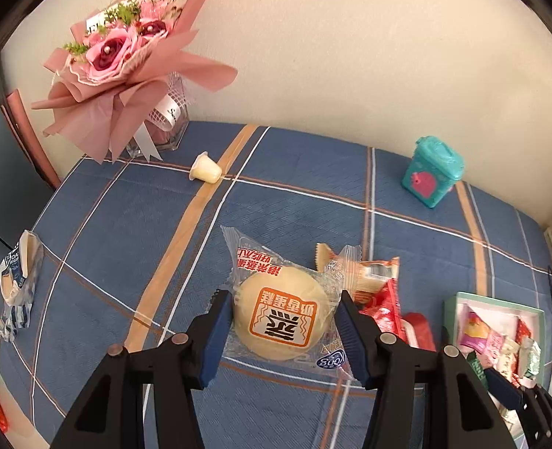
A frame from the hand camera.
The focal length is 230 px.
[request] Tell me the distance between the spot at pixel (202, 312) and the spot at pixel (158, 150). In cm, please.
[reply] Around 31.0 cm.
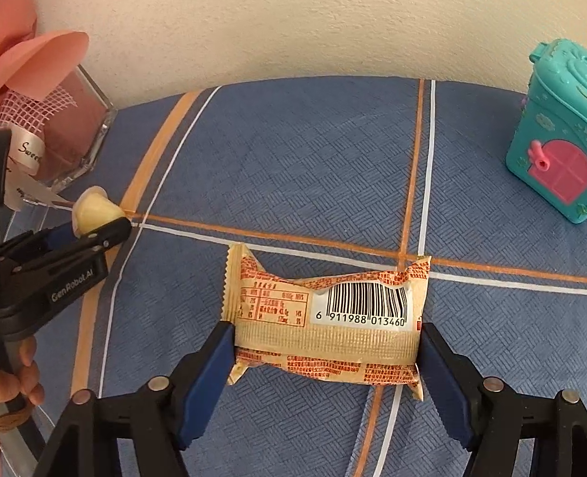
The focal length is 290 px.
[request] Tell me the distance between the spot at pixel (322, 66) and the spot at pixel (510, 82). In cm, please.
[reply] Around 18.0 cm.
